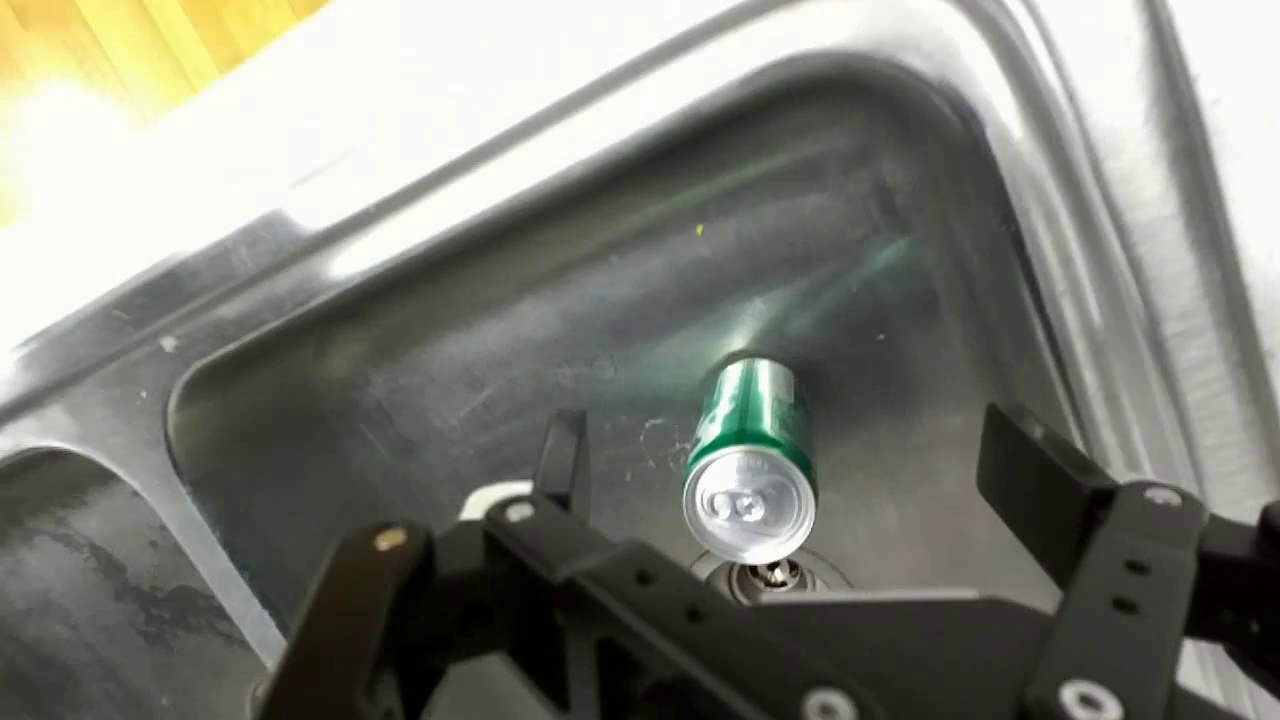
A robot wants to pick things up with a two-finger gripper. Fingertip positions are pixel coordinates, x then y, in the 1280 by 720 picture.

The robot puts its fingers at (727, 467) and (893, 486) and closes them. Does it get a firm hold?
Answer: No

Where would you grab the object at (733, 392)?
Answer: [[667, 458], [838, 482]]

